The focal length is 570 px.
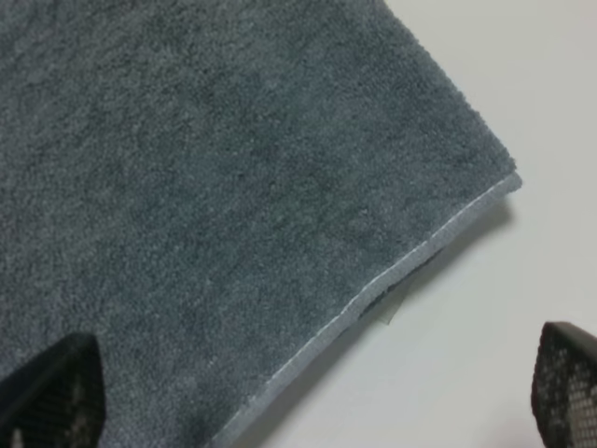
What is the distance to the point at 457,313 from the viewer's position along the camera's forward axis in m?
0.214

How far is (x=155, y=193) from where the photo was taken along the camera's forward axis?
0.643 feet

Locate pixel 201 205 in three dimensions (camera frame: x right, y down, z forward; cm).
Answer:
(-3.4, -0.6, 19.7)

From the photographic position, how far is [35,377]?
100mm

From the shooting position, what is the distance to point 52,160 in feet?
0.636

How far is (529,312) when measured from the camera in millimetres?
218

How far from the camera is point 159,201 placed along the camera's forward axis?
0.196 metres

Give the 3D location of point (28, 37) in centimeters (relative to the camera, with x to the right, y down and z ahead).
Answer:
(-9.3, -6.4, 19.6)

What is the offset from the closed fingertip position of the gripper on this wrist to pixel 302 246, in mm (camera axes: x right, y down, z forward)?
(-2, -22, 82)

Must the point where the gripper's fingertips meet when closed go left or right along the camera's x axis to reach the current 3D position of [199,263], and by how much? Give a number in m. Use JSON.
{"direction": "left", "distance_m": 0.038}

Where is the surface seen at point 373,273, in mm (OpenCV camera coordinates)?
(26, 18, 205)

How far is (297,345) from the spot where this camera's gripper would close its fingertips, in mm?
84

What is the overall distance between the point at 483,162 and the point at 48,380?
0.513 feet

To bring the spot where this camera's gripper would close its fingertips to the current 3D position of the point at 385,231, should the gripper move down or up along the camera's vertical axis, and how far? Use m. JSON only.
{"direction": "up", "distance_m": 0.027}

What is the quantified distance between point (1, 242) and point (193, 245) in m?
0.064

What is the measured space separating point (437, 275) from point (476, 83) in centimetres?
7.4

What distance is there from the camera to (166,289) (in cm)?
19.5

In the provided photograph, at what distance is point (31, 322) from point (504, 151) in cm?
17.3

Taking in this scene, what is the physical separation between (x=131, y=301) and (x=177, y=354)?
2.4 centimetres

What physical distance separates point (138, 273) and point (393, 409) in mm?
104

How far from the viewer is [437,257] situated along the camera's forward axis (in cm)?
21.3

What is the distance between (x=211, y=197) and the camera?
0.198m
